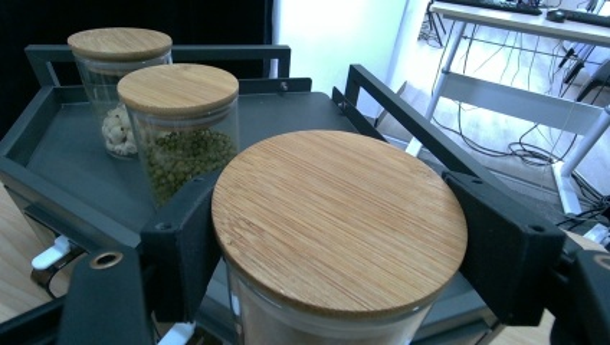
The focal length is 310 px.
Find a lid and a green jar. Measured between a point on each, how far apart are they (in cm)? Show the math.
Lid: at (338, 219), depth ≈ 7.5 cm
Green jar: at (179, 135), depth ≈ 16.8 cm
Gap across the image ≈ 8.2 cm
Depth gap = 16.8 - 7.5 = 9.3 cm
Straight-line distance = √(gap across the image² + depth gap²) = √(8.2² + 9.3²) = 12.4 cm
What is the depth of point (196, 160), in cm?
17.8
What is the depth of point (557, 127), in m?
1.489
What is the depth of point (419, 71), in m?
2.706
